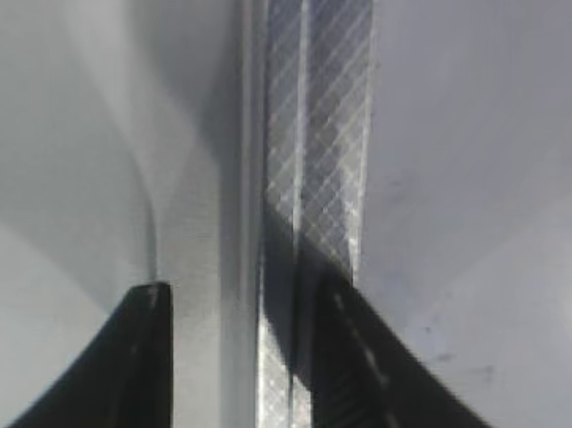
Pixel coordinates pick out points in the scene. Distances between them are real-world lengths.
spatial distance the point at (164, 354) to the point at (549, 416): 8.2 cm.
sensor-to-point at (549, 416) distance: 15.3 cm.
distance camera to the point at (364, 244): 12.6 cm.
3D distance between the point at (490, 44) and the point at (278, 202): 3.9 cm.
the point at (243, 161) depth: 11.6 cm.
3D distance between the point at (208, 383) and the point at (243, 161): 4.0 cm.
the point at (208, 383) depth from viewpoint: 13.2 cm.
